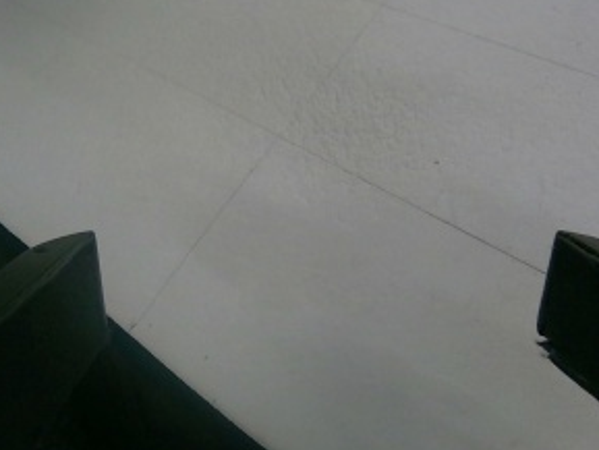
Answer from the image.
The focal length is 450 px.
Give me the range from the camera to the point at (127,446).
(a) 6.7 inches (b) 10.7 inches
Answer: (a) 6.7 inches
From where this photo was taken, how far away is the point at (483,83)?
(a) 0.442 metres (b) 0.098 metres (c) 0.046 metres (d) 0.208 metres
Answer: (d) 0.208 metres
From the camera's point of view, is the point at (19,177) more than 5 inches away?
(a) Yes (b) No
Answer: (a) Yes
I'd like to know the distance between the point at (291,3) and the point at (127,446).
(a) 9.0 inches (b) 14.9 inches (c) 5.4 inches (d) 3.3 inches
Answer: (a) 9.0 inches
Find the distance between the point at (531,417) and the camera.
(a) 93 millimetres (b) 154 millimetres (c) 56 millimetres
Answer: (b) 154 millimetres
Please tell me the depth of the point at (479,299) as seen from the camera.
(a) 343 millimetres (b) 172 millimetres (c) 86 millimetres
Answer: (b) 172 millimetres
